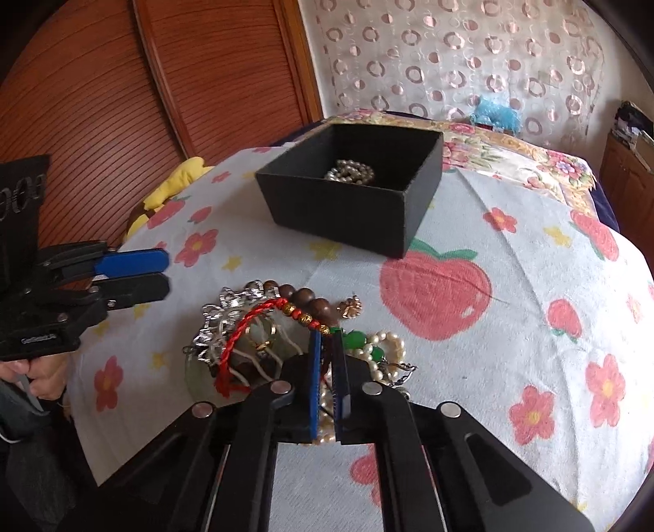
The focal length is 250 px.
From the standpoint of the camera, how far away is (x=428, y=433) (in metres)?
0.065

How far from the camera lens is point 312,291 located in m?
0.165

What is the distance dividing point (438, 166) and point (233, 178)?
287 millimetres

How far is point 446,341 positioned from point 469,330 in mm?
17

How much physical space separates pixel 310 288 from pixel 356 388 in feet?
0.333

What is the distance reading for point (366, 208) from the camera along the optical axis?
158 mm

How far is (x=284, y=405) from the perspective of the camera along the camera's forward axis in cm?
7.4

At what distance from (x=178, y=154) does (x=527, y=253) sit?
3.358 ft

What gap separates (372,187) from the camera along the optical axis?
0.467 feet

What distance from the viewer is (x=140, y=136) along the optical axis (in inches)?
23.11

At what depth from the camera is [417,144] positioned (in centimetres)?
21.2

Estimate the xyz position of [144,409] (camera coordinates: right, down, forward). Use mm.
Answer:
(-135, 99, 132)

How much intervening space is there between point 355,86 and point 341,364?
2.295 meters

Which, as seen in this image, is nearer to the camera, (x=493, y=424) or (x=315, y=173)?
(x=493, y=424)

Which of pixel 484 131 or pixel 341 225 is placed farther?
pixel 484 131

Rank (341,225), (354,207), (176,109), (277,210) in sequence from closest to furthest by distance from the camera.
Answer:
(354,207)
(341,225)
(277,210)
(176,109)

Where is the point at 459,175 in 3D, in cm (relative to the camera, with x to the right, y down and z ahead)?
(15.0, -11.3, 23.9)

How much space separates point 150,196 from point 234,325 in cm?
61.4

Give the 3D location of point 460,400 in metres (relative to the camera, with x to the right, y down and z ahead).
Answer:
(0.071, 0.066, 0.108)

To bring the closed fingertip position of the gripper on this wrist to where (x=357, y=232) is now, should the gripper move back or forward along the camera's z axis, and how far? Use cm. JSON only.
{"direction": "forward", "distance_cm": 5.0}

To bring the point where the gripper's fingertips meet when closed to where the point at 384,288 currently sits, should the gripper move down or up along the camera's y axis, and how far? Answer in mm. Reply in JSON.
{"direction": "up", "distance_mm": 28}

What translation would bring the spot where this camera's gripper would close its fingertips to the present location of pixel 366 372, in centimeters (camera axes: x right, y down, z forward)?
(1.5, 0.1, -3.7)

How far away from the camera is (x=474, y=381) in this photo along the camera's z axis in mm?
112

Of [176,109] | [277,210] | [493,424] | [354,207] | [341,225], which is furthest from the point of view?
[176,109]

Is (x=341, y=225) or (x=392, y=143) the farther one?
(x=392, y=143)

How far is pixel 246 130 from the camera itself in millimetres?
930

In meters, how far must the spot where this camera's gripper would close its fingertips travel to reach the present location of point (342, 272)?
0.066
